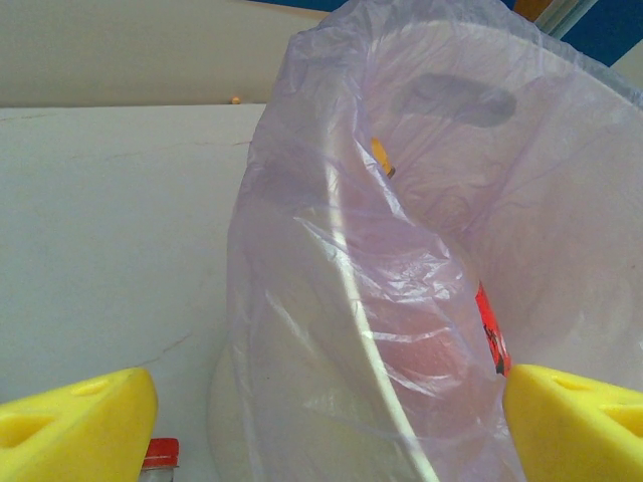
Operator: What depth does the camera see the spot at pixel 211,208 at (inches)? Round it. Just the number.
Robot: 17
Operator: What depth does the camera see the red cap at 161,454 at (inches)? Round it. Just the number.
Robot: 11
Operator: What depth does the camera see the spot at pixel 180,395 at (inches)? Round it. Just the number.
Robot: 13
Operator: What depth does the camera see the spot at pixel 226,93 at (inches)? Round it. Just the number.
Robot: 21
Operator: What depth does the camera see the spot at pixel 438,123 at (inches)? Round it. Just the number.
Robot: 9
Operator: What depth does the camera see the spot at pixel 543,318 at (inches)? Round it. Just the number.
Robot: 12
